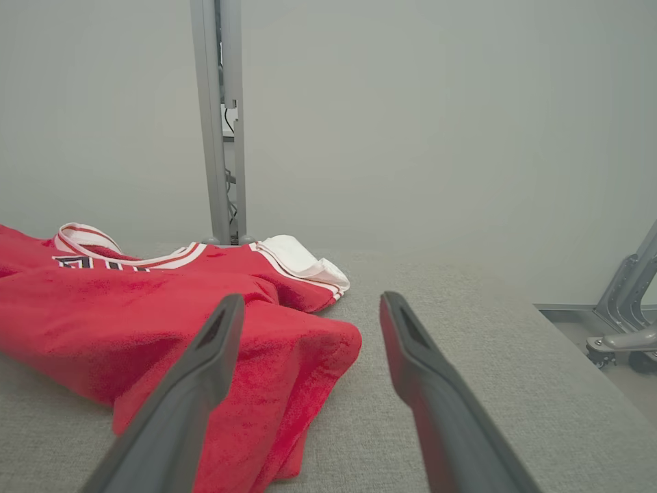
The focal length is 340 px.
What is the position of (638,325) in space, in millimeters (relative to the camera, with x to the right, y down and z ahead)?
(805, 205, 891)

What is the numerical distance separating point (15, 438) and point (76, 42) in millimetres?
592

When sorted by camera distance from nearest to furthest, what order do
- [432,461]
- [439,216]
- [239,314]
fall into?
1. [432,461]
2. [239,314]
3. [439,216]

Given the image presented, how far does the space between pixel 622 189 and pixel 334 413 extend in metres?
0.882

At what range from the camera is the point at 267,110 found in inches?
23.86

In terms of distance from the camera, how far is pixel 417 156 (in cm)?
67.8

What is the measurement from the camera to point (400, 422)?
0.669ft

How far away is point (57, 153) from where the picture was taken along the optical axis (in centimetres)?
57.1

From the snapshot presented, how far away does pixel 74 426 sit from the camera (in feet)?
0.549

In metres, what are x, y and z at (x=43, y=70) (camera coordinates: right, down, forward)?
(-0.454, -0.281, 0.517)

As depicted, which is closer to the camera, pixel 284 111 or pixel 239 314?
pixel 239 314

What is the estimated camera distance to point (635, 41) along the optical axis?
2.075 feet

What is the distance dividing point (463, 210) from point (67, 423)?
74.0 centimetres

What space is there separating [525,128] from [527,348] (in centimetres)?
53.8

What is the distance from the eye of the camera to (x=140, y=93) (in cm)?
55.7

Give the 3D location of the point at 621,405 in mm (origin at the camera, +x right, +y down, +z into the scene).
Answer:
(213, 115, 244)

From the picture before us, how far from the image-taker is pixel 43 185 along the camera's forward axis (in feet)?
1.932

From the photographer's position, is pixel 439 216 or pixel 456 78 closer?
pixel 456 78

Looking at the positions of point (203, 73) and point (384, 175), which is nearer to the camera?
point (203, 73)

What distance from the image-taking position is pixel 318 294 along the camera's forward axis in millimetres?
298

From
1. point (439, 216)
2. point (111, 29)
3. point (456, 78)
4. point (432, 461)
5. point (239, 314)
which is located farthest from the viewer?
point (439, 216)

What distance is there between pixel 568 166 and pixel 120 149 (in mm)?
869

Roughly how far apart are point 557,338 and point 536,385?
84 mm
